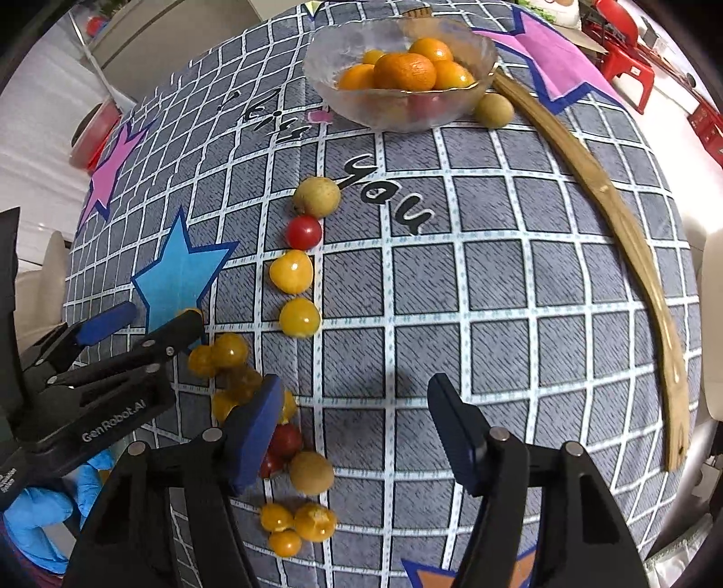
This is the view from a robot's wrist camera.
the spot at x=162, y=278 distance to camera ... 7 inches
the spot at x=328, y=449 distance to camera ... 6 inches
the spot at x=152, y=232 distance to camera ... 8 inches
